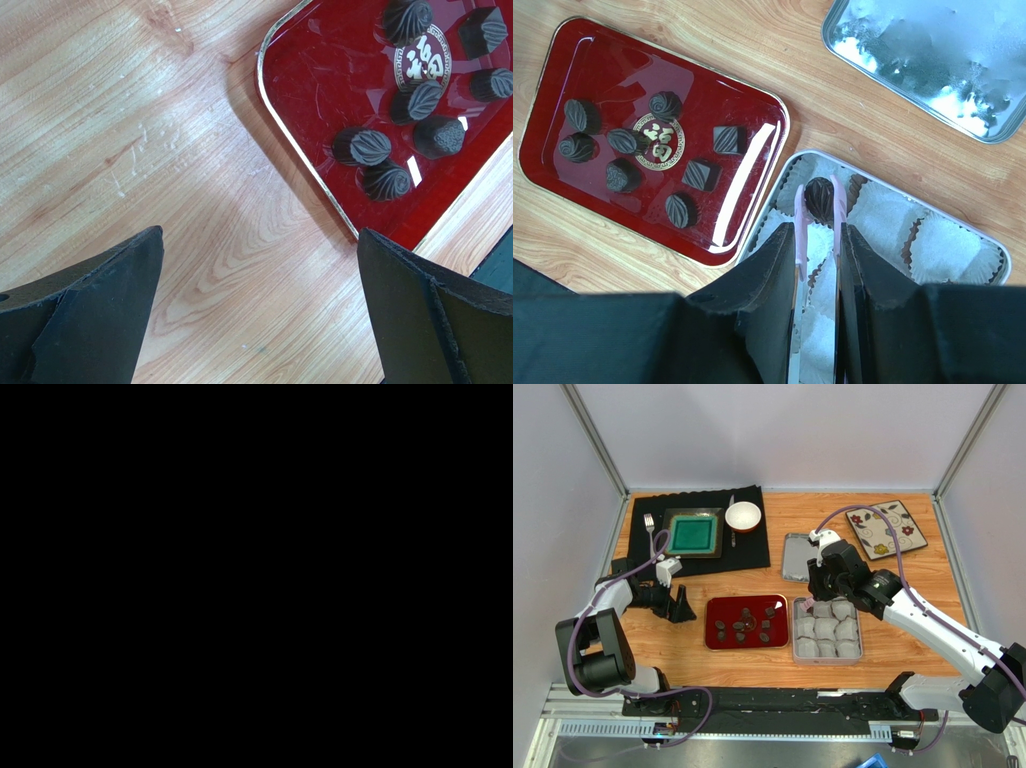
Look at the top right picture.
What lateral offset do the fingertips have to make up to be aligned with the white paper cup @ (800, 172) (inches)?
left 0.5 in

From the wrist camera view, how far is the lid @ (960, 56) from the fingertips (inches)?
9.0 in

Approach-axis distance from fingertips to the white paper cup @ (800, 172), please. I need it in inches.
4.6 in

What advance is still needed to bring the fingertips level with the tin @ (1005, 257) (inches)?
1.6 in

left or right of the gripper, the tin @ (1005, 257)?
right

